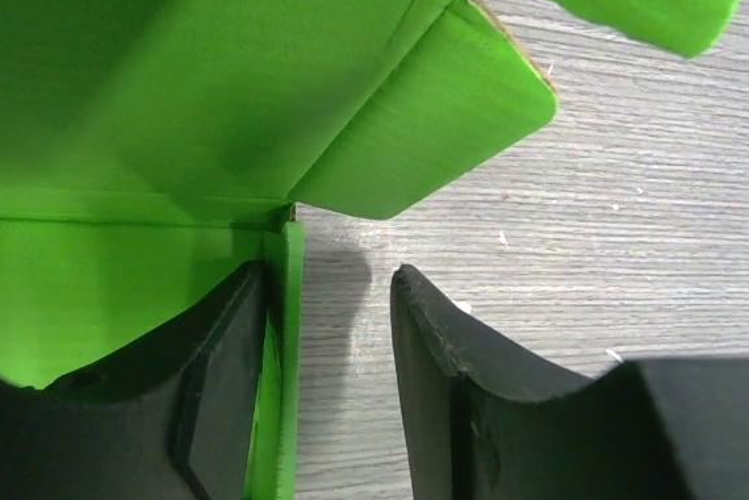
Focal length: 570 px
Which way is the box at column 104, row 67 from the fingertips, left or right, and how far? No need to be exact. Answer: left: 3 centimeters
